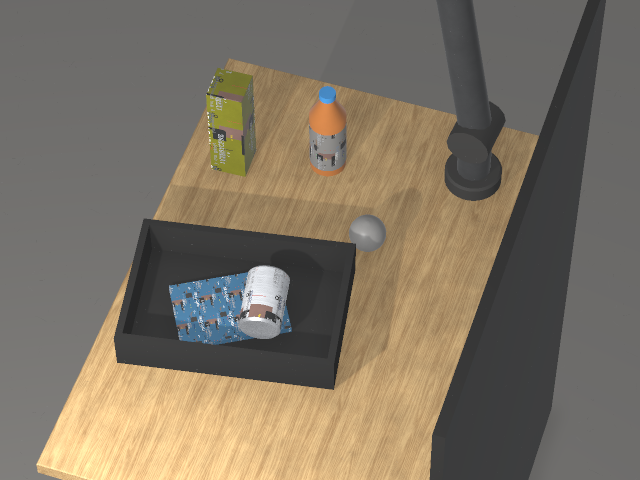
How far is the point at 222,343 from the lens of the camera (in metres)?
4.037

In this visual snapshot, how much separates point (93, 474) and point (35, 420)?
1170mm

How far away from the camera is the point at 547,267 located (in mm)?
4187

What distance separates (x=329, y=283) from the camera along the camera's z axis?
13.492 ft

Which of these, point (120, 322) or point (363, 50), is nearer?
point (120, 322)

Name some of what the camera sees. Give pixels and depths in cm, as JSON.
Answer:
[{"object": "box", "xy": [231, 122], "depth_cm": 414.4}, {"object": "bottle", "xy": [327, 134], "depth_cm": 416.4}]

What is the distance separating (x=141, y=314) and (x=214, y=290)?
5.32 inches

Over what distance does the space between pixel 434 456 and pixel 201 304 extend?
0.765 meters

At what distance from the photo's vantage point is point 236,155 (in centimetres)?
421.7

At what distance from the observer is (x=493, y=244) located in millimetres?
4165

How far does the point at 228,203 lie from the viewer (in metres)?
4.225

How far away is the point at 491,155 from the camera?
13.918 ft

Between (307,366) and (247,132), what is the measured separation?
0.495 metres

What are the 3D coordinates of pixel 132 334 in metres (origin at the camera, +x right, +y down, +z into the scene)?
(-0.320, 0.161, 3.963)

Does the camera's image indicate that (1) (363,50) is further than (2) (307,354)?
Yes

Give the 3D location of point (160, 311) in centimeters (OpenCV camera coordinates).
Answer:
(-28.1, 12.6, 407.9)

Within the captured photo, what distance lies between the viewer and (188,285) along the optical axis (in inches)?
161.36
